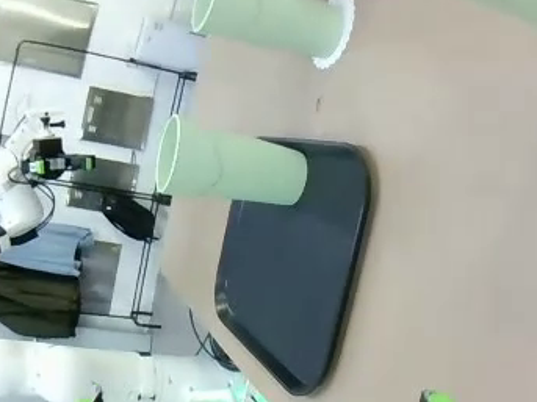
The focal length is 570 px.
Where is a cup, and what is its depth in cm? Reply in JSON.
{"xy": [202, 161], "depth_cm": 57.9}
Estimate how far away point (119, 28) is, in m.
4.076
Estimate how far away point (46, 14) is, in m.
3.845
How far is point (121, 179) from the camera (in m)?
4.305
